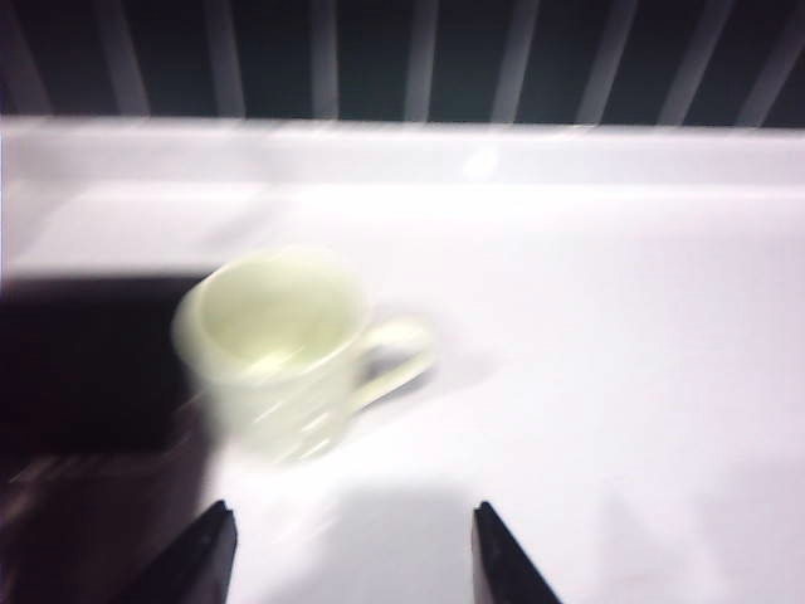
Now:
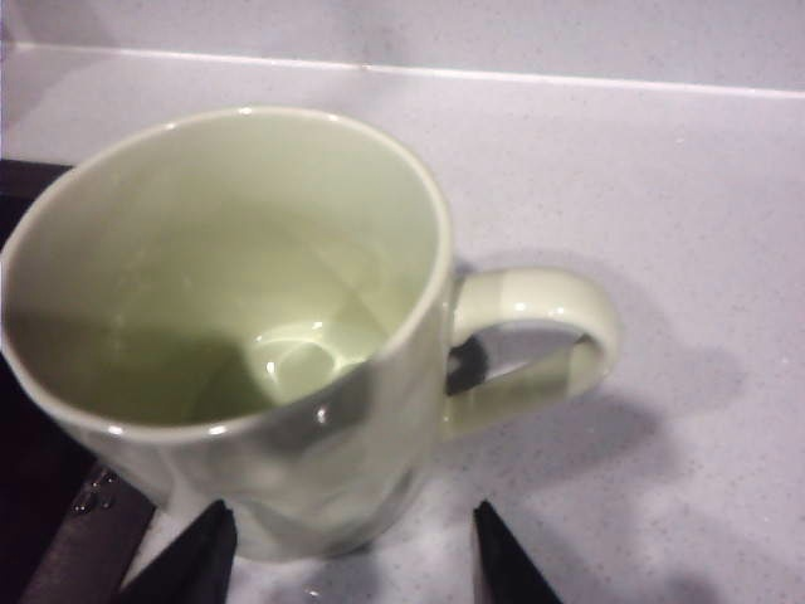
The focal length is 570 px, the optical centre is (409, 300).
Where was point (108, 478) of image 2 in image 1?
[182, 428]
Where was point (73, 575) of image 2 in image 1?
[181, 471]
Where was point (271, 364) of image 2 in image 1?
[254, 361]
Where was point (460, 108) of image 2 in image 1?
[319, 215]
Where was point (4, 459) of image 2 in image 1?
[115, 432]
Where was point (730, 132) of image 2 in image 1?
[464, 218]
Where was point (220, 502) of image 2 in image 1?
on the gripper
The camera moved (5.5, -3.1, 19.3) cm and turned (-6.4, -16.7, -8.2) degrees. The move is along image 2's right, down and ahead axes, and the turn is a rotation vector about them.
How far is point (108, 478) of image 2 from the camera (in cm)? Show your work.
Match in image 1: (182, 428)
Lens distortion: small
With the camera's turn undone = (182, 428) rotated by (6.4, 16.7, 8.2) degrees = (351, 336)
Disparity in x = 351 - 108 = 243 px
Pixels from centre = 351 - 409 = -58 px
Depth = (focal length · move right - pixels from centre · move ahead) / disparity = (570 · 5.5 - (-58) · 19.3) / 243 = (3135 - (-1119.4)) / 243 = 4254.4 / 243 = 17.5 cm
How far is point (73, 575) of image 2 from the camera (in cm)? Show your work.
Match in image 1: (181, 471)
Lens distortion: small
With the camera's turn undone = (181, 471) rotated by (6.4, 16.7, 8.2) degrees = (346, 374)
Disparity in x = 346 - 73 = 273 px
Pixels from centre = 346 - 409 = -63 px
Depth = (focal length · move right - pixels from centre · move ahead) / disparity = (570 · 5.5 - (-63) · 19.3) / 273 = (3135 - (-1215.9)) / 273 = 4350.9 / 273 = 15.9 cm
